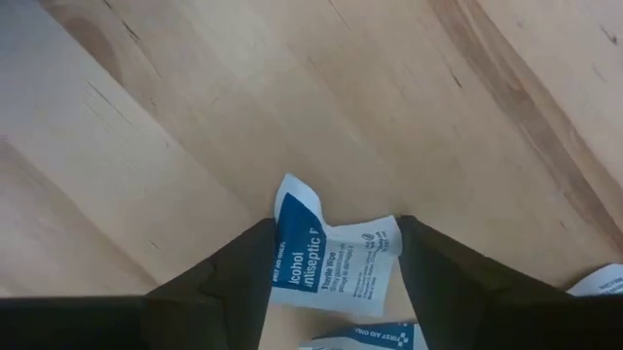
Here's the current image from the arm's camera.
Find the depth of the white-and-blue sachet @ column 335, row 262. Round it. Don't use digits.
four inches
Length of the straight line joining the surface at column 50, row 123 and the white-and-blue sachet @ column 335, row 262? Round it. Don't use digits.
four inches
i need the depth for the surface at column 218, row 26
Round it. Don't use digits.
four inches
Straight-line distance, the surface at column 218, row 26 to the surface at column 504, row 23? Round it. Don't use digits.
three inches
what depth is the surface at column 479, row 89 at
Round it. Don't use digits.
four inches
the camera and the surface at column 50, row 123 more than 1.6 inches apart? Reply YES or NO.
YES
What distance is the surface at column 338, row 166 from the camera at? Round it. Don't use digits.
four inches
how far away is the surface at column 479, row 89 from the surface at column 338, row 166
Round it. Don't use digits.
two inches
